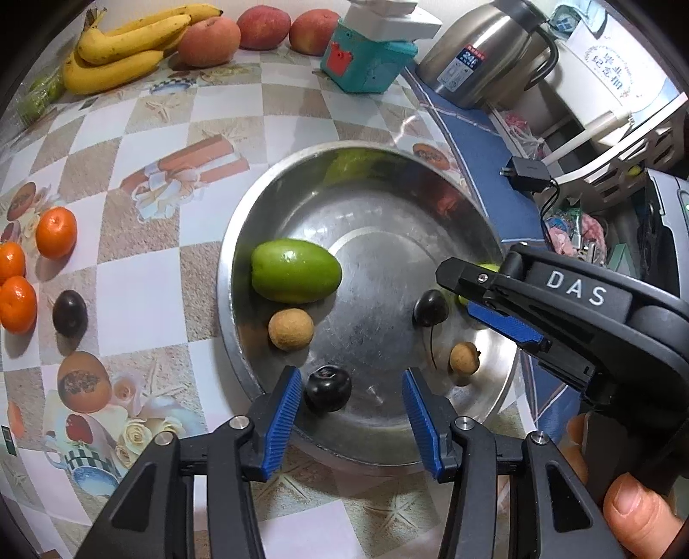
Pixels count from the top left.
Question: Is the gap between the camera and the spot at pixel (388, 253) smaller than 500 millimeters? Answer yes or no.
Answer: yes

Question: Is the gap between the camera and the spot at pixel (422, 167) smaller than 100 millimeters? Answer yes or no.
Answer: no

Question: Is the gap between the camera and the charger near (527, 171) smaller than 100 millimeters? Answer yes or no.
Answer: no

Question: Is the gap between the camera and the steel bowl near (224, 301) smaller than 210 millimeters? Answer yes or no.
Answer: yes

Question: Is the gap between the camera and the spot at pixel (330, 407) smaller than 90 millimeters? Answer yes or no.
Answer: no

